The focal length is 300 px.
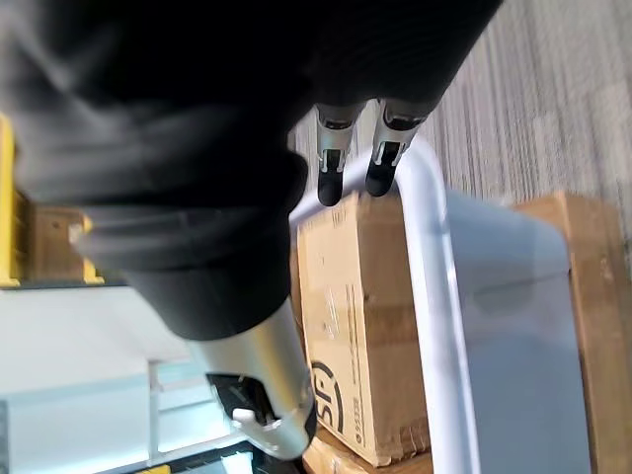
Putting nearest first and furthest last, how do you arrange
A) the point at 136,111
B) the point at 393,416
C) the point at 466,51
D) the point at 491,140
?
the point at 136,111 < the point at 466,51 < the point at 393,416 < the point at 491,140

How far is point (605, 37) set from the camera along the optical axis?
0.44m

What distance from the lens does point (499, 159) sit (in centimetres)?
59.4

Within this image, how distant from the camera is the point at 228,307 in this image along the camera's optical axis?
68mm

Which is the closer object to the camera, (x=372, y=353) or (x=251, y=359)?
(x=251, y=359)

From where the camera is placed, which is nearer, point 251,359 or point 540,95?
point 251,359

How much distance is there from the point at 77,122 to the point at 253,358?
0.206ft

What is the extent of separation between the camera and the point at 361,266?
30.9 cm

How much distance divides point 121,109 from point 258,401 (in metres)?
0.08

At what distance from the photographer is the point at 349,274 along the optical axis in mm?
322

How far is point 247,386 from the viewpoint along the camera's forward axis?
3.31 inches

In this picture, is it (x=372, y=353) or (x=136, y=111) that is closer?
(x=136, y=111)

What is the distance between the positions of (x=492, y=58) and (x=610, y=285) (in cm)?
48.2

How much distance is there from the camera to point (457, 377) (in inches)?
9.34

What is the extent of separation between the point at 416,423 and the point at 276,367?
279mm

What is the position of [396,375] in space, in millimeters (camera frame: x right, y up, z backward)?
(88, -129, -300)

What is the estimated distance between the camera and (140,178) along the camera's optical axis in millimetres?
49

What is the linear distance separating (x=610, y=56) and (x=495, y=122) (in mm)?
188

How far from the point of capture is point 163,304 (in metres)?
0.07

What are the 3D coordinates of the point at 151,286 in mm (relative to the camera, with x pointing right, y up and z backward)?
(-34, -8, -64)

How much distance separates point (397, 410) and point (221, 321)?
286 mm

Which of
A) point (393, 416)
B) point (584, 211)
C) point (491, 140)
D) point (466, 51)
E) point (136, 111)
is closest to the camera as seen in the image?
point (136, 111)

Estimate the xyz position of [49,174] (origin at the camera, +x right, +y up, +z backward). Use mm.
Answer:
(-43, 12, -49)
